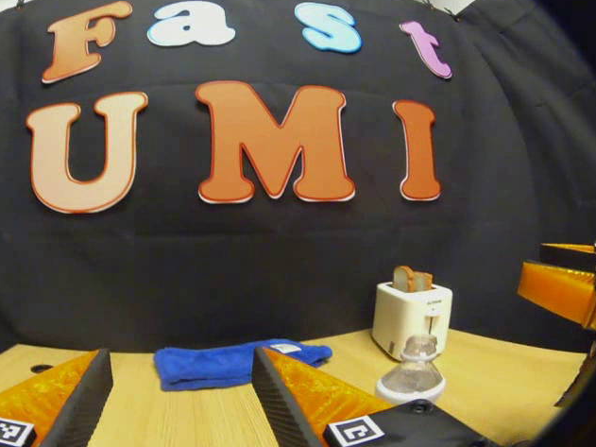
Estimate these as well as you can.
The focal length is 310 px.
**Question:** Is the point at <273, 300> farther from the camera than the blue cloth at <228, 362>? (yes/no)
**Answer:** yes

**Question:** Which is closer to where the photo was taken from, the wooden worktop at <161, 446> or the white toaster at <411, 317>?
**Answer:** the wooden worktop

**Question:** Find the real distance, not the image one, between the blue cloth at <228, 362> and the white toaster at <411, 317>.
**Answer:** 38.4 cm

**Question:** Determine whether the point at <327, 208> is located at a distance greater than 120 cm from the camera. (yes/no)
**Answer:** no

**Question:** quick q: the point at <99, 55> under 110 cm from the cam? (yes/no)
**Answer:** yes

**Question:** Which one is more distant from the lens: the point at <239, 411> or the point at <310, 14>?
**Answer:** the point at <310, 14>

